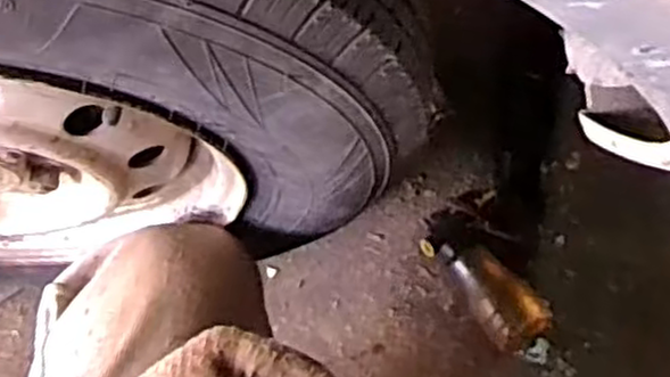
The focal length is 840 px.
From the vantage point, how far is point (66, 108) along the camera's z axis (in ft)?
1.51

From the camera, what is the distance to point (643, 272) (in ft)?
3.29

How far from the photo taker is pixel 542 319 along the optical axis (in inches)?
35.28

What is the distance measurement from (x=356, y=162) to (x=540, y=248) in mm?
526

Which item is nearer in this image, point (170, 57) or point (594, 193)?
point (170, 57)

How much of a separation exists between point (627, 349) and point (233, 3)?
75.3 cm

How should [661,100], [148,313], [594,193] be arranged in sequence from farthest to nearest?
1. [594,193]
2. [148,313]
3. [661,100]

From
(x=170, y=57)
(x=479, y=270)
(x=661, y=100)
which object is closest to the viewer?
(x=661, y=100)

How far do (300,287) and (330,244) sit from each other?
0.198 ft

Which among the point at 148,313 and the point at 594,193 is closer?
the point at 148,313

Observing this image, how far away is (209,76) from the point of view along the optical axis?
37.9cm

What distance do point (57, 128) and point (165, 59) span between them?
0.14 meters

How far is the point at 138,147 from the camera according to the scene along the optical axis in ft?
1.73

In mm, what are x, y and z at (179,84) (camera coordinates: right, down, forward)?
(-72, -48, 380)

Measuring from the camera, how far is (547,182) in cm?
100.2

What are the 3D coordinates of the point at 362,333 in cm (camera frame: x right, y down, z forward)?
(2.7, 15.6, 93.1)

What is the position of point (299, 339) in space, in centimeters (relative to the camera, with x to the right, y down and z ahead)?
(-4.0, 16.3, 91.4)

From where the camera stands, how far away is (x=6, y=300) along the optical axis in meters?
0.89

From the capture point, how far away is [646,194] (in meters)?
1.03

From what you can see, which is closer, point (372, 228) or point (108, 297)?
point (108, 297)

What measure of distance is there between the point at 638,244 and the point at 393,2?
681 millimetres

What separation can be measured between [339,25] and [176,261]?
0.823ft

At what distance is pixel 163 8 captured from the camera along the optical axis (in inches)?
13.15
